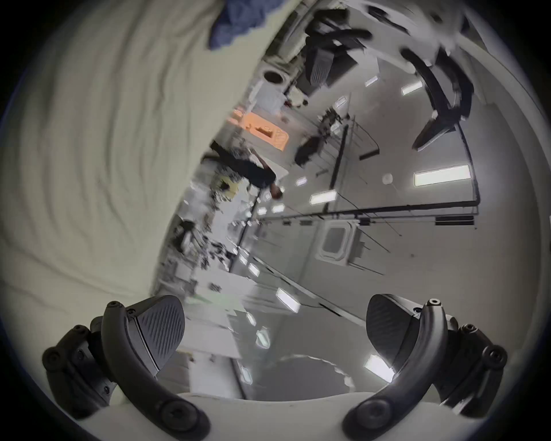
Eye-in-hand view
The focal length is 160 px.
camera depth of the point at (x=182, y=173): 29.1 inches.
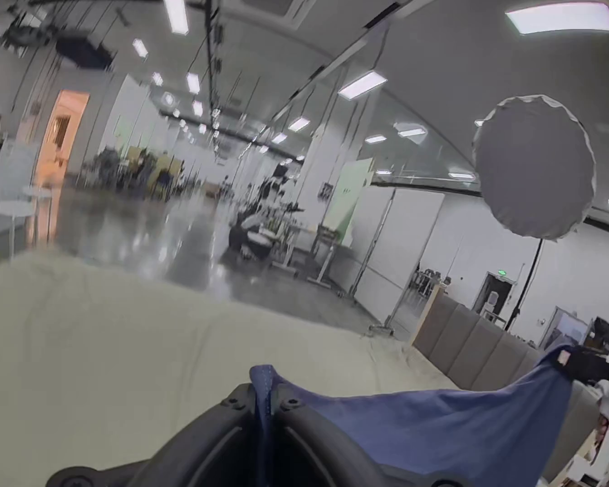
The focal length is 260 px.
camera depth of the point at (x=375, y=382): 32.2 inches.
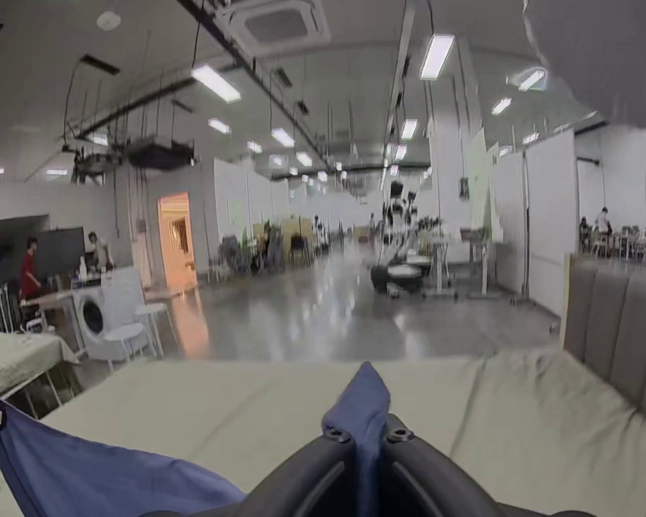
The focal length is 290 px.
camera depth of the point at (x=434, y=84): 214.6 inches.
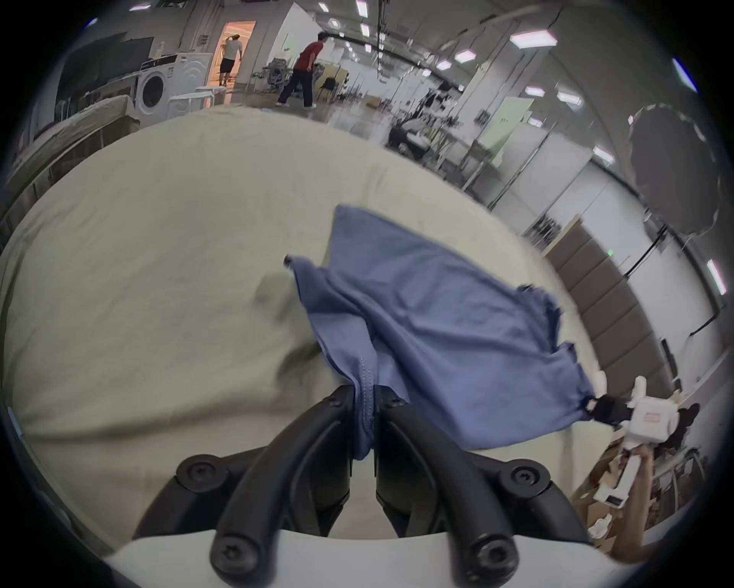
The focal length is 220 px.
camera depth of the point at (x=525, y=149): 92.7 inches.
